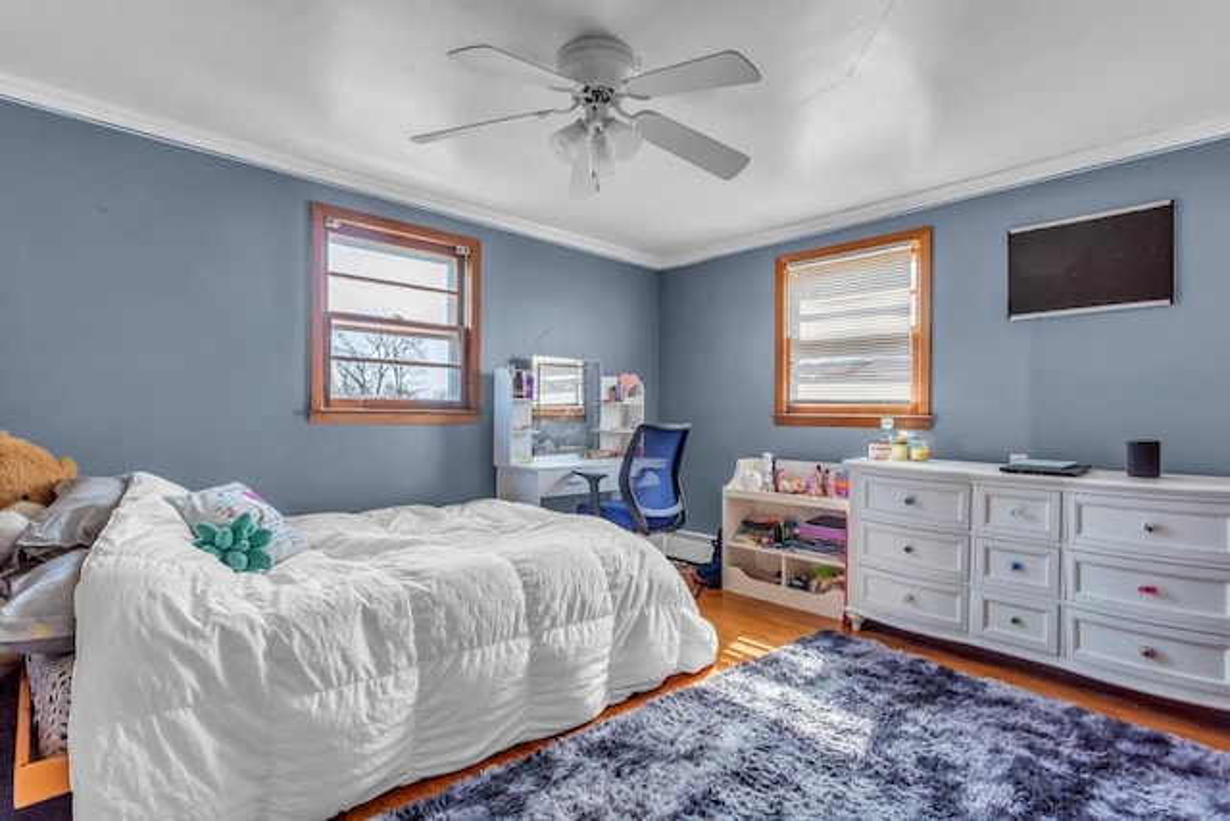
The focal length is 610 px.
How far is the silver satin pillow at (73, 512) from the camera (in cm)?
171.4
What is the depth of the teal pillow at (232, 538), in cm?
191.4
